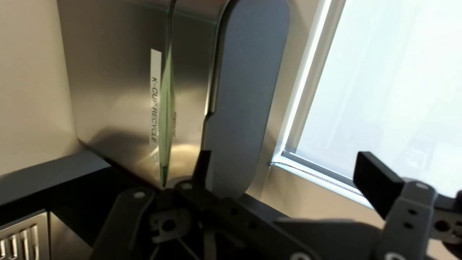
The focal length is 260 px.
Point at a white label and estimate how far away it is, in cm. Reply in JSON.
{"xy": [156, 54], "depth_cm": 23.4}
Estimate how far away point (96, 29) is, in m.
0.269
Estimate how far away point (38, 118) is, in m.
0.317
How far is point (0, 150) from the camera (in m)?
0.296
